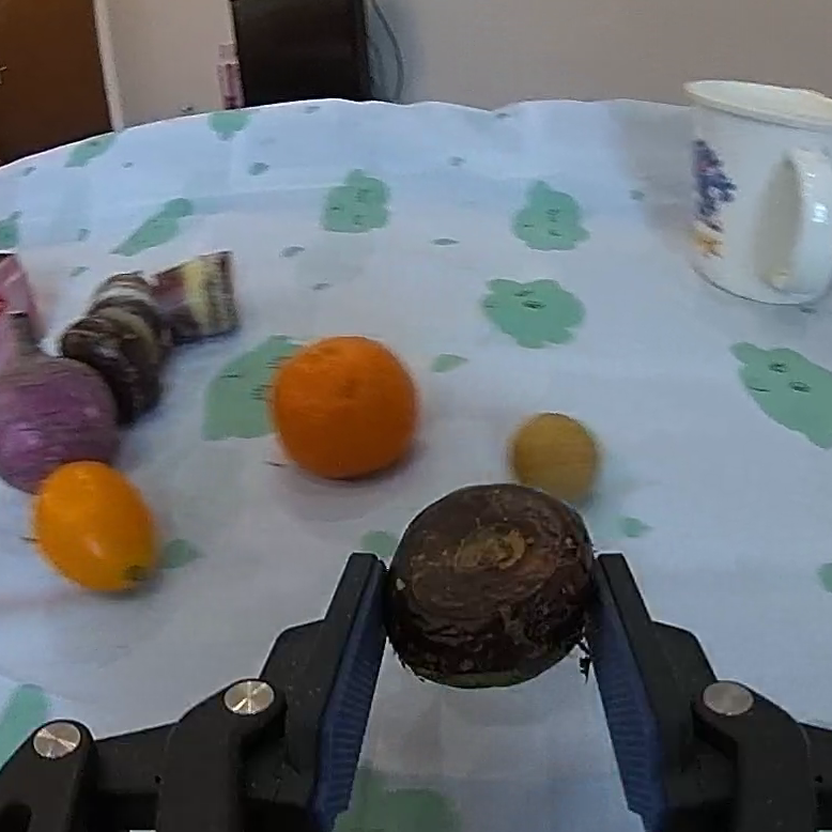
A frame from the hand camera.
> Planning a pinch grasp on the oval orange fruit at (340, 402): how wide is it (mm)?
About 44 millimetres, judging by the image.
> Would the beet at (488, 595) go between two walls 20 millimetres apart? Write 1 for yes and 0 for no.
0
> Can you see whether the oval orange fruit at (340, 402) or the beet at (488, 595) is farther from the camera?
Looks like the oval orange fruit.
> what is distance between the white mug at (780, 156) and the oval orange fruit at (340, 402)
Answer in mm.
I get 210 millimetres.
